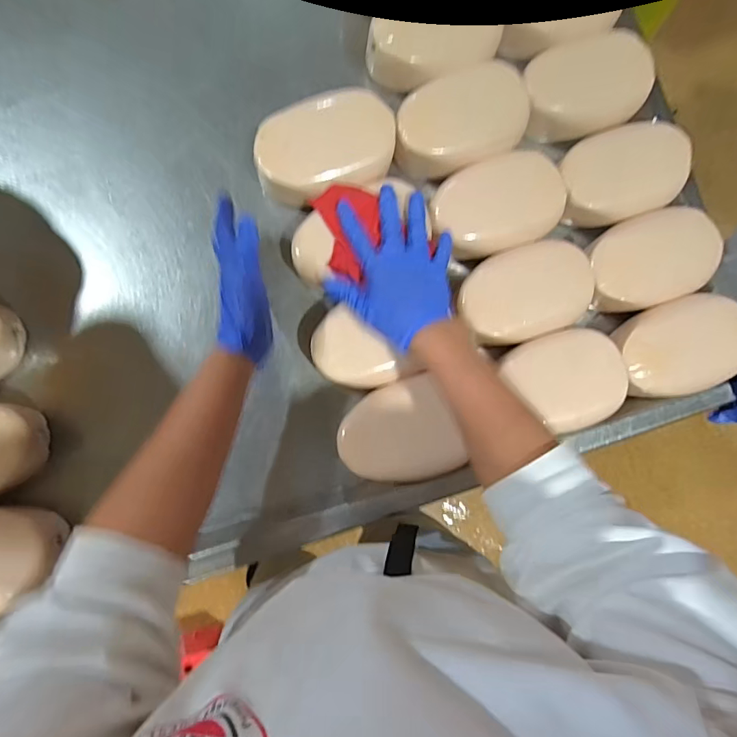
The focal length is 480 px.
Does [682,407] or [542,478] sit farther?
[682,407]

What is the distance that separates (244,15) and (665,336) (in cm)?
59.1

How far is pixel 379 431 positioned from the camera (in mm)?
494

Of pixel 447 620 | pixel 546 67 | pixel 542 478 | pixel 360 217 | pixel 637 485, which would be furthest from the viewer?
pixel 637 485

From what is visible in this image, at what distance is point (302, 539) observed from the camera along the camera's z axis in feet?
1.78

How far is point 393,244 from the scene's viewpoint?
18.69 inches

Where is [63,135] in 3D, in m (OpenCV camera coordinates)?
(-0.338, -0.258, 0.531)

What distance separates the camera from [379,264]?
0.46 meters

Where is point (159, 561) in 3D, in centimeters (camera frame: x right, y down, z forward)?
(-14.8, 13.7, 34.0)

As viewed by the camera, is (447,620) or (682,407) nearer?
(447,620)

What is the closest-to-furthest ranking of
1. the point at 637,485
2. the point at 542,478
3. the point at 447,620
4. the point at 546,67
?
the point at 447,620 → the point at 542,478 → the point at 546,67 → the point at 637,485

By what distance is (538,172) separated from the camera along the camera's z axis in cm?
51.2

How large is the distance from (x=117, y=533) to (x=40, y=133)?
0.46m

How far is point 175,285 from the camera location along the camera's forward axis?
0.53 metres

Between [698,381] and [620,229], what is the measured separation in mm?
193

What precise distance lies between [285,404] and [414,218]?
9.51 inches

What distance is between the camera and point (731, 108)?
60.21 inches

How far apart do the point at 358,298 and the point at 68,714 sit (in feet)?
1.15

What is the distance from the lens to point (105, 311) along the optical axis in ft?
1.70

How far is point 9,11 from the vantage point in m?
0.53

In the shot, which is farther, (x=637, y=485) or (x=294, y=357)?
(x=637, y=485)

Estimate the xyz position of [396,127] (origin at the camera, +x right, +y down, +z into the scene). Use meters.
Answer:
(0.030, -0.259, 0.515)

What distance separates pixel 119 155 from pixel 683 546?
2.045 feet
